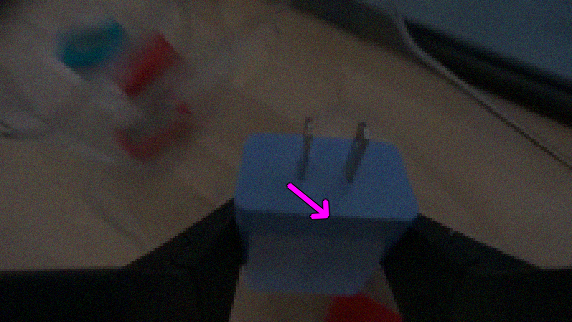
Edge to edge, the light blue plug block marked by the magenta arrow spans 4.8 centimetres.
